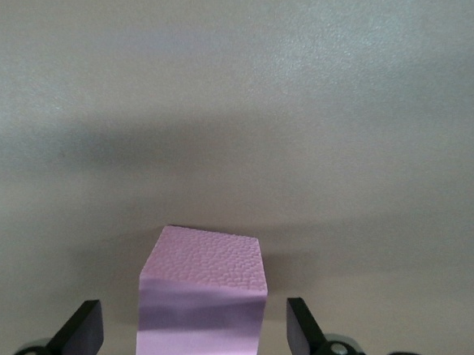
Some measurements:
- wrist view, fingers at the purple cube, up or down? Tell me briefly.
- That's a move up.
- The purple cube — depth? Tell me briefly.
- 13.7 centimeters or so.
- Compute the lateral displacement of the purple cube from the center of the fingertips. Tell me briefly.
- 0.5 centimeters to the right or so.
